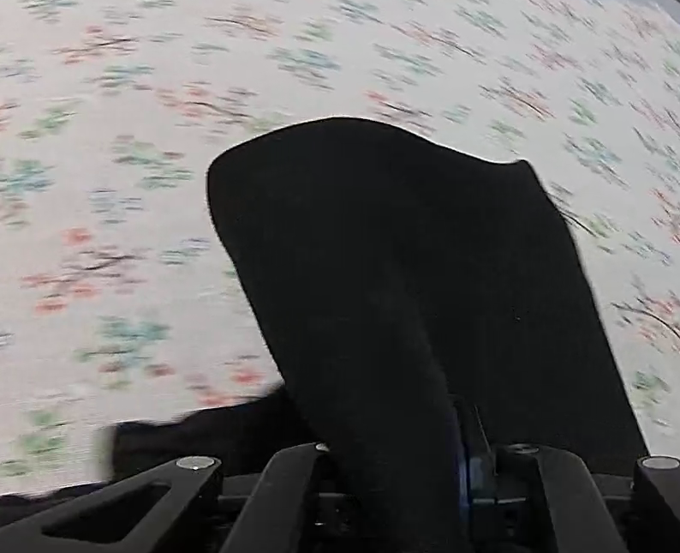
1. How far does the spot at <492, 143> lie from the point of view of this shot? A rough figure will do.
39 cm.
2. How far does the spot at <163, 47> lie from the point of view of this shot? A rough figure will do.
39 cm.
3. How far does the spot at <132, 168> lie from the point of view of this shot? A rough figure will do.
32 cm.
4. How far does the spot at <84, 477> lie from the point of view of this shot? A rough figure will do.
22 cm.
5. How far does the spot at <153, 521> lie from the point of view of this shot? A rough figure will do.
8 cm.
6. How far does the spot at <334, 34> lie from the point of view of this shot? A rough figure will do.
44 cm.
